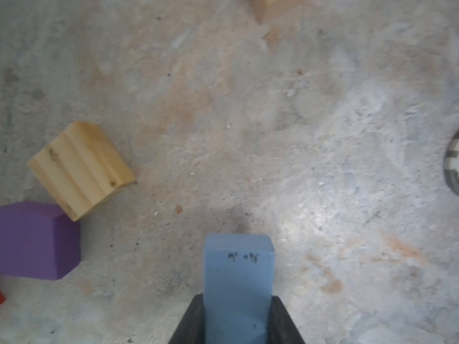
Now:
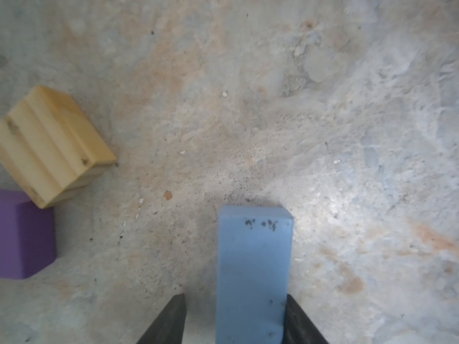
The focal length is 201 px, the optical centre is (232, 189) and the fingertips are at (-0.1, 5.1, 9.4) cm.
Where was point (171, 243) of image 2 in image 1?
[180, 250]
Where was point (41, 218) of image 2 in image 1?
[70, 228]
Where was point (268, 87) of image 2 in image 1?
[265, 122]
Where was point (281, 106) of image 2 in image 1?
[275, 137]
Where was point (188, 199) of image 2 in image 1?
[196, 213]
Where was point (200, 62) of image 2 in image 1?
[209, 100]
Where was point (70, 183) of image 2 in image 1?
[99, 201]
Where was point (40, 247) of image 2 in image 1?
[69, 253]
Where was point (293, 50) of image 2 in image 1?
[286, 92]
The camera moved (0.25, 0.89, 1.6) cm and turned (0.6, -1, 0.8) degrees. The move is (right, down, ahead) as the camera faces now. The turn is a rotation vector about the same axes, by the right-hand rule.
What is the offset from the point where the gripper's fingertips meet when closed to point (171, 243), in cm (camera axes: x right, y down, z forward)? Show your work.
In image 1: (180, 250)
Lens distortion: small
Corrected for the turn = (180, 250) rotated by (-0.6, 1, -0.8) degrees = (184, 253)
Shift in x = 184 - 171 = 13 px
Pixels from centre = 184 - 232 = -48 px
Depth = (focal length × move right - pixels from centre × move ahead) / shift = (201 × 0.25 - (-48) × 1.6) / 13 = (50.25 - (-76.8)) / 13 = 127.05 / 13 = 9.8 cm
Right of the camera ≈ -3.0 cm
Down from the camera ≈ 2.4 cm
Offset = (right, down, depth) - fingertips = (-3.0, 2.4, 9.8) - (-0.1, 5.1, 9.4) = (-2.9, -2.7, 0.4) cm
Between the fingers? no
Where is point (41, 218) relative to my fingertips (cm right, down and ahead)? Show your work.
In image 1: (70, 228)
Lens distortion: small
Corrected for the turn = (70, 228) rotated by (-0.6, 1, -0.8) degrees = (76, 232)
Shift in x = 76 - 41 = 35 px
Pixels from centre = 76 - 232 = -156 px
Depth = (focal length × move right - pixels from centre × move ahead) / shift = (201 × 0.25 - (-156) × 1.6) / 35 = (50.25 - (-249.6)) / 35 = 299.85 / 35 = 8.6 cm
Right of the camera = (x - centre x) × depth / focal length = (41 - 232) × 8.6 / 201 = -8.2 cm
Down from the camera = (y - centre y) × depth / focal length = (218 - 189) × 8.6 / 201 = 1.2 cm
Offset = (right, down, depth) - fingertips = (-8.2, 1.2, 8.6) - (-0.1, 5.1, 9.4) = (-8.1, -3.9, -0.8) cm
Between the fingers? no
